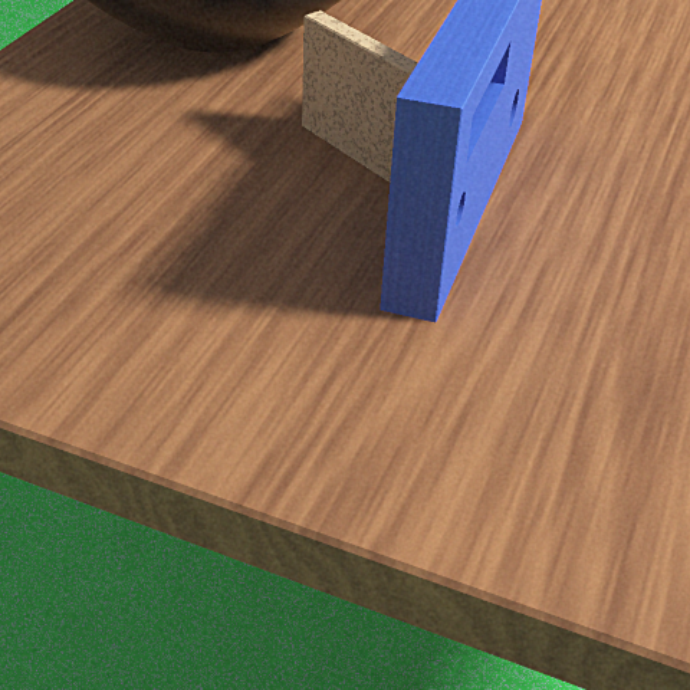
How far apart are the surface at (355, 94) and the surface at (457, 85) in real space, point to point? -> 13.1 cm
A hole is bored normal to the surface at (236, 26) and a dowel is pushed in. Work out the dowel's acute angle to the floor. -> 44 deg
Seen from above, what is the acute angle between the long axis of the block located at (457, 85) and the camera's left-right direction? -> 72 deg
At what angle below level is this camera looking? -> 40 deg
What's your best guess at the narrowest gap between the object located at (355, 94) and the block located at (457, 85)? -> 0.8 cm
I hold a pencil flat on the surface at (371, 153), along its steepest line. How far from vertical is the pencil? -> 0 deg
